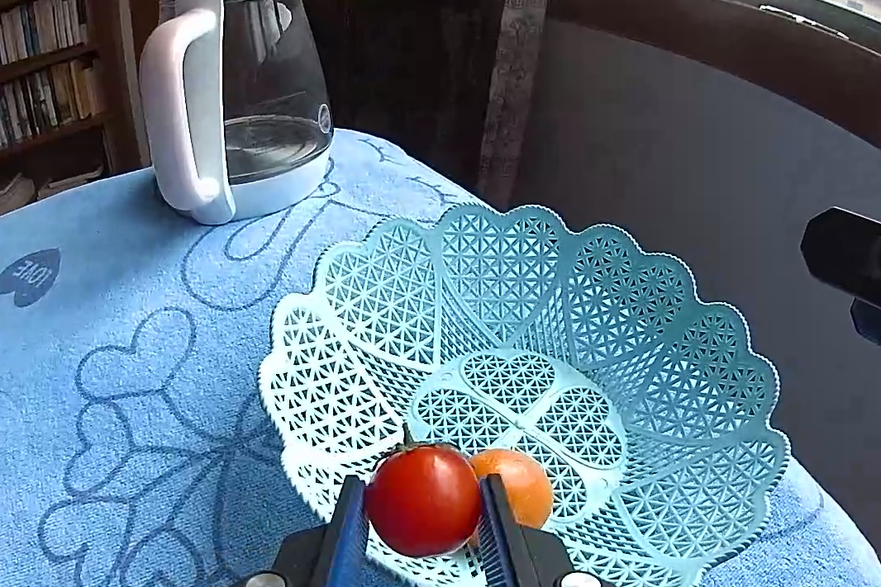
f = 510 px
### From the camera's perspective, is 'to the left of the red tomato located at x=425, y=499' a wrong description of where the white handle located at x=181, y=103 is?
no

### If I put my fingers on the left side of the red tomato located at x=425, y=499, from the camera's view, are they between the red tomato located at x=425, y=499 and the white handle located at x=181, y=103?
yes

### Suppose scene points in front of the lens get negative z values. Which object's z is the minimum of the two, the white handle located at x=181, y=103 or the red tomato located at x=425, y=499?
the white handle

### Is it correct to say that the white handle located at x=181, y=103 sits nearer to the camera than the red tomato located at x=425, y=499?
no

